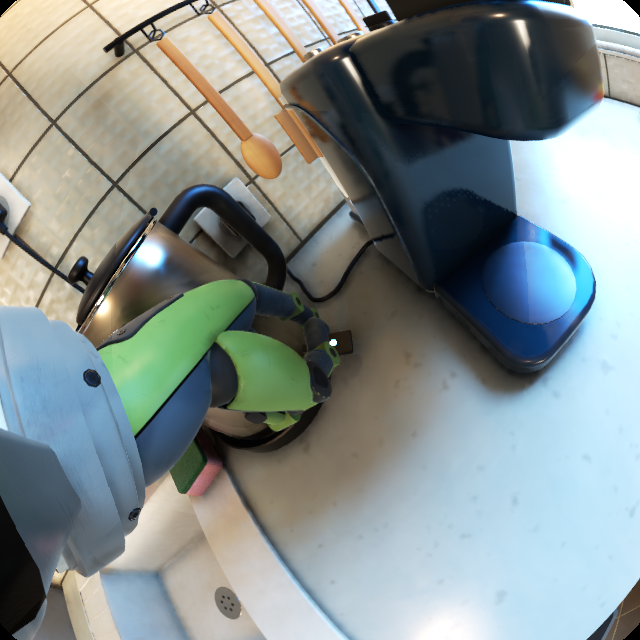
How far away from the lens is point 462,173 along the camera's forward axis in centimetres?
16.1

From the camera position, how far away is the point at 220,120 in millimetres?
268

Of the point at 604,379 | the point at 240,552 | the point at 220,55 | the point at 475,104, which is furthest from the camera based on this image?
the point at 220,55

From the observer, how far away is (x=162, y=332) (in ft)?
0.209

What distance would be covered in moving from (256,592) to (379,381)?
0.254 metres

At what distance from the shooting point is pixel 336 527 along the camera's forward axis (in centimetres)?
17.9

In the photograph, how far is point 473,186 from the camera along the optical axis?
17.1 centimetres

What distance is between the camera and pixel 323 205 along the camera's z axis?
421mm

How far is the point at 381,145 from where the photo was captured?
0.442 ft

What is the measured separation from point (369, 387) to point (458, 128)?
215 millimetres

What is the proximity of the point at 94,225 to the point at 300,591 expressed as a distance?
0.452 meters

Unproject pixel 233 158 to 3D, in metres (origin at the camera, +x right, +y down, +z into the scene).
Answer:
(-0.119, -0.223, 0.306)

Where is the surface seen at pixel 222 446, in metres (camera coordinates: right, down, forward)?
(-0.122, 0.158, 0.291)

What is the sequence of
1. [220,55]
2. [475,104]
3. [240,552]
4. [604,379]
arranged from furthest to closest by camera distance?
[220,55] > [240,552] > [604,379] > [475,104]

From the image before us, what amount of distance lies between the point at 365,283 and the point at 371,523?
255mm

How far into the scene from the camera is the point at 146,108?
20.4cm

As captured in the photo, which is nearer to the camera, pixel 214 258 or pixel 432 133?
pixel 432 133

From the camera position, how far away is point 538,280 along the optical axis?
0.560 feet

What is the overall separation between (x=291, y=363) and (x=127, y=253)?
0.136 m

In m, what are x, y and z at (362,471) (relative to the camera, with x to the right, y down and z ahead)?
(0.036, 0.129, 0.199)

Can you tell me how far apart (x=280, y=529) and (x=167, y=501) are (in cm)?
25.7

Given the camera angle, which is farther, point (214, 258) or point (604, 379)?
point (214, 258)

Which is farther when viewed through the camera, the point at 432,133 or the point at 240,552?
the point at 240,552
